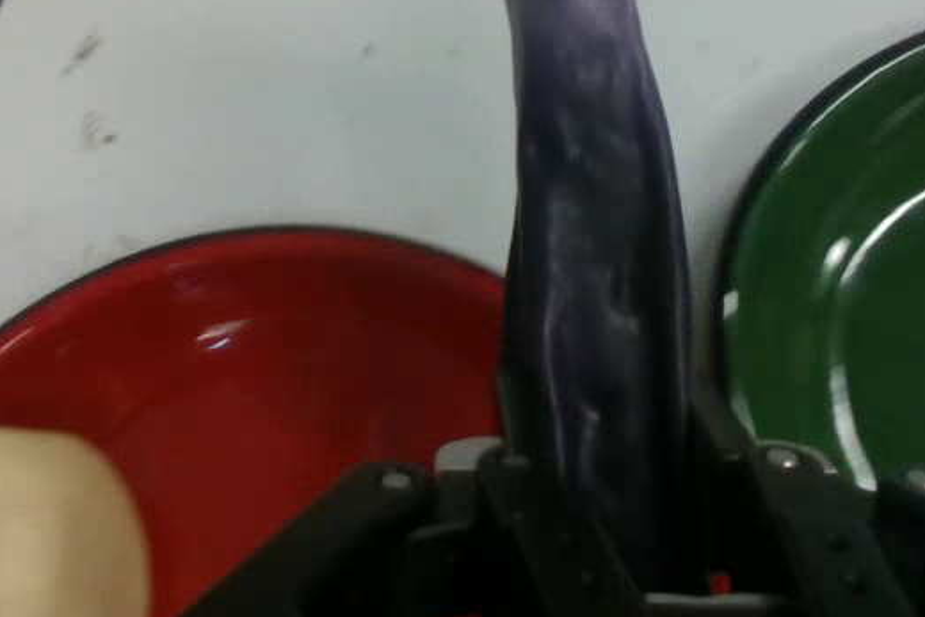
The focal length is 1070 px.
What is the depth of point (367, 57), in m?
0.370
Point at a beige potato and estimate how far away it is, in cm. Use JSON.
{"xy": [4, 550], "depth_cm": 24.5}
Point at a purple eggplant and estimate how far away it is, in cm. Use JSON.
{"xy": [596, 301], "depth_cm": 16.0}
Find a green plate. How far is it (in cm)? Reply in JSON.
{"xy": [858, 301], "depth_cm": 30.4}
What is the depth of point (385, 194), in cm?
34.6
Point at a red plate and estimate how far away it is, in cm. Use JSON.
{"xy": [241, 367], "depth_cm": 31.8}
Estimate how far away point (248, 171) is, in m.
0.357
